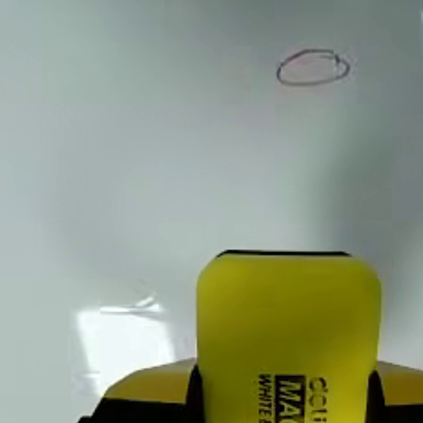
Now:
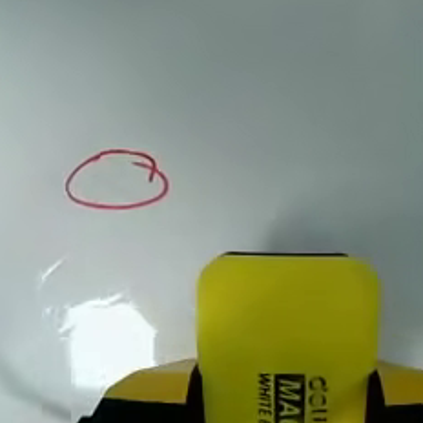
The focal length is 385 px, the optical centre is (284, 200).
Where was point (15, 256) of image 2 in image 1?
[236, 129]
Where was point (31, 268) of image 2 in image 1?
[254, 134]
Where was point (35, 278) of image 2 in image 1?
[258, 140]
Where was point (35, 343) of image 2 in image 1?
[261, 190]
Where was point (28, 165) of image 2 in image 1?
[237, 67]
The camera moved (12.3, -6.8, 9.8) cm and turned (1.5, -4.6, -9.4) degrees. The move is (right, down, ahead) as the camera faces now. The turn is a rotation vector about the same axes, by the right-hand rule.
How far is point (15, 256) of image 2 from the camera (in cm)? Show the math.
Same point in image 1: (236, 129)
Lens distortion: too large to triangulate
Estimated depth ≈ 14.8 cm
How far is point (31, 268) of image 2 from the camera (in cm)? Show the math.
Same point in image 1: (254, 134)
Lens distortion: too large to triangulate
Estimated depth ≈ 14.7 cm
